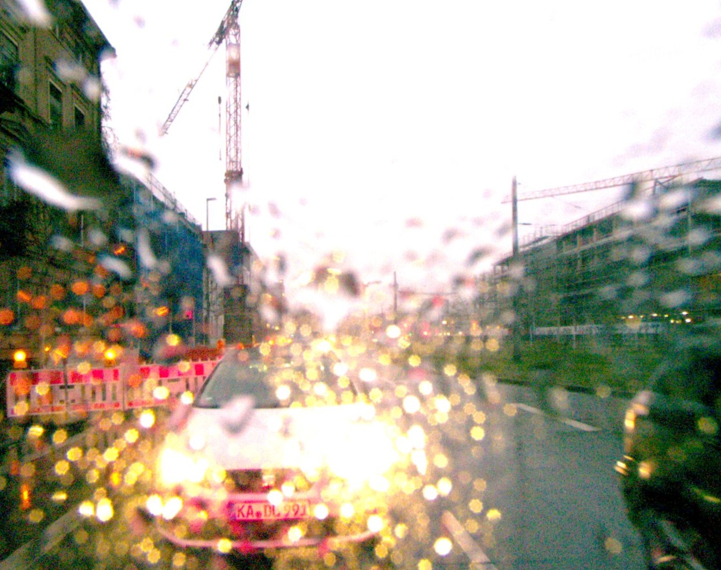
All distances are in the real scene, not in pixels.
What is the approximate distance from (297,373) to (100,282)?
2096cm

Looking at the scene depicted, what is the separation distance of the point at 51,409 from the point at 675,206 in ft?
290

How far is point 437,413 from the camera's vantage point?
1046 centimetres

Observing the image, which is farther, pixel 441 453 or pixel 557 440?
pixel 557 440

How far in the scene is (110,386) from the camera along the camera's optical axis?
10216mm

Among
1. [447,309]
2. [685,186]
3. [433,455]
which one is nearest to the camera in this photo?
[433,455]

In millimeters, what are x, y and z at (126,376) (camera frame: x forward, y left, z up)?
(10420, 4949, -1917)

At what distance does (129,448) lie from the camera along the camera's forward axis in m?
10.2

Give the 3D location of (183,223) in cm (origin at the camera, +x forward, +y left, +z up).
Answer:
(3279, 1136, 379)

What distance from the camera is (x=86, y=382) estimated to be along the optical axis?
32.7ft

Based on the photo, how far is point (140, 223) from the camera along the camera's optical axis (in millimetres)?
23812

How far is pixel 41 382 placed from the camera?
9533 mm

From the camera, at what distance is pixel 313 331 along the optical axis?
32.4 metres

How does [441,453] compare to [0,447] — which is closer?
[441,453]

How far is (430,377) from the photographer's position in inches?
724

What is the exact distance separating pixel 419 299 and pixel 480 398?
41.0 m

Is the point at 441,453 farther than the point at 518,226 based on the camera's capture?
No

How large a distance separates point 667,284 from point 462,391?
7070 cm

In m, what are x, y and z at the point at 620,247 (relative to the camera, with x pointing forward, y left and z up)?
(85.70, -38.56, 5.01)

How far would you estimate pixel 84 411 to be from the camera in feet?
32.6

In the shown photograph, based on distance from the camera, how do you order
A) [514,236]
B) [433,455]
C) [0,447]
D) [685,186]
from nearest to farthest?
[433,455], [0,447], [514,236], [685,186]

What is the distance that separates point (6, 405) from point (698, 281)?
249 feet

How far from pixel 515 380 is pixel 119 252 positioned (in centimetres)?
1795
